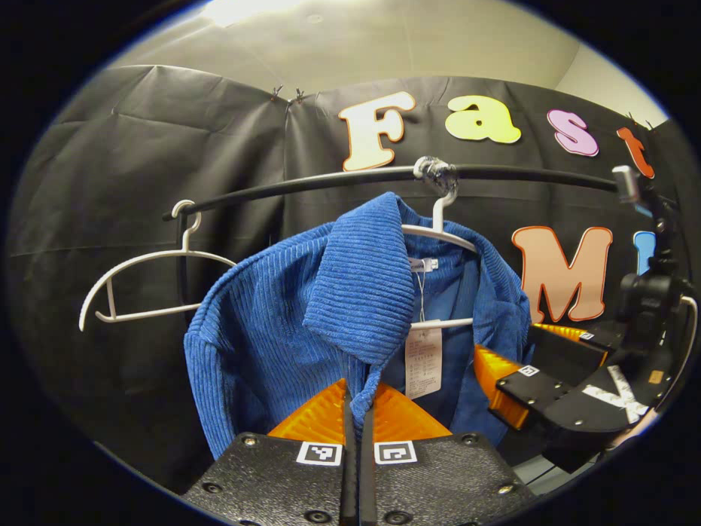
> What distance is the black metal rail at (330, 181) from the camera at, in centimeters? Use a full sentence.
The camera is separated from the black metal rail at (330, 181) by 22.5 cm.
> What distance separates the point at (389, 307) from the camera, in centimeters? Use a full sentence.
The camera sees the point at (389, 307) at a depth of 11.8 cm.
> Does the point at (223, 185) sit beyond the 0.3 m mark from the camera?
yes
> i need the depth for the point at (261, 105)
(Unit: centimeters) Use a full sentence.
From the lens, the point at (261, 105) is about 63.3 cm away.
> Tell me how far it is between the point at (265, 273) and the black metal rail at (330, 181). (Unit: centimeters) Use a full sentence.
In the real scene, the point at (265, 273) and the black metal rail at (330, 181) are separated by 12.9 cm, point to point.
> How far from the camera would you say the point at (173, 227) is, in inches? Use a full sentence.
The point at (173, 227) appears at a camera distance of 16.1 in.
